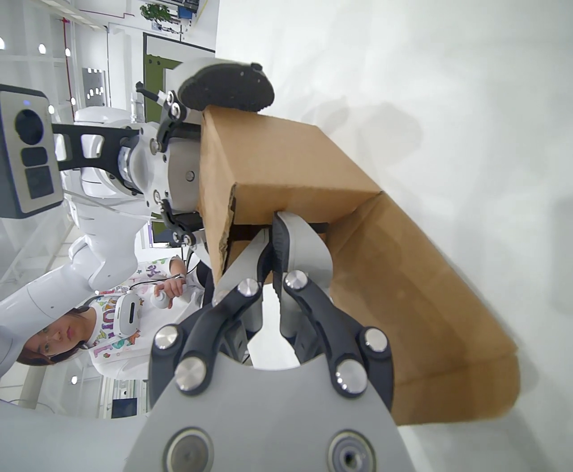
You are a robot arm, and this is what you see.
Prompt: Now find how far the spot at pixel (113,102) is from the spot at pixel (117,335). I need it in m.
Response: Roughly 5.984 m.

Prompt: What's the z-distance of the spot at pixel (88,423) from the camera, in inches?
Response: Roughly 12.4 in.

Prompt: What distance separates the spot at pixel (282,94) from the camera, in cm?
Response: Roughly 20.4 cm.

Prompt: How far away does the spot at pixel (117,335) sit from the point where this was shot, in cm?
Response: Roughly 73.8 cm.

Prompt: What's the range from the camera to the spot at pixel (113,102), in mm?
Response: Roughly 4646 mm.

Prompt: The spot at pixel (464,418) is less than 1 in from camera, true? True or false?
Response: False.

